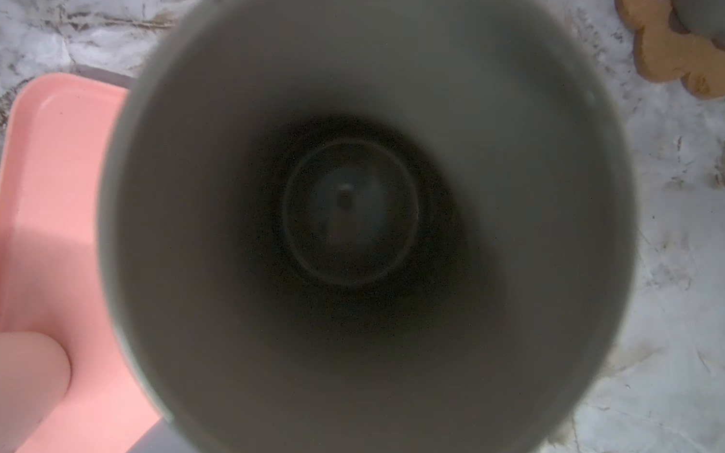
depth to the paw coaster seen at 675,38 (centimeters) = 22
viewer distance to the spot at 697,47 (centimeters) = 22
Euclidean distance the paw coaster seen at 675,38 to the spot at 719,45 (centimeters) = 3
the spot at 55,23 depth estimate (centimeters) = 22
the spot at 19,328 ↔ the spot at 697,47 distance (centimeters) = 50
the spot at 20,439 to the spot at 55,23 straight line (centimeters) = 26
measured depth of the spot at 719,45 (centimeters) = 22
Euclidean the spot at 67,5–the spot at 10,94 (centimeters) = 7
